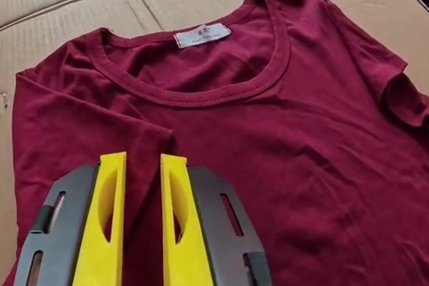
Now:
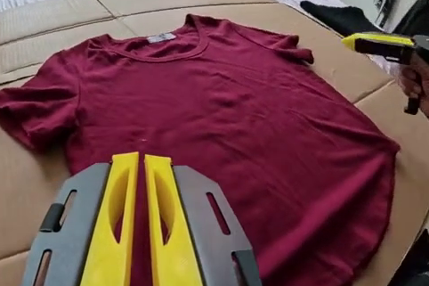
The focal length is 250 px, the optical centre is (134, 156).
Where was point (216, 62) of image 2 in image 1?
[304, 109]
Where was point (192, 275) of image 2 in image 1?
moved
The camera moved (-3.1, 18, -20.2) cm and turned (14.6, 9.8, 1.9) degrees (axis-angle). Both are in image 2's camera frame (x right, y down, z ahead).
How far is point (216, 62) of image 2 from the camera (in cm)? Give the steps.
Same point in image 1: (304, 109)
Lens distortion: too large to triangulate
Depth ~ 43.2 cm
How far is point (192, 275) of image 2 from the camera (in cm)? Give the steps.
Same point in image 1: it moved, so can't triangulate
Depth ~ 7.0 cm
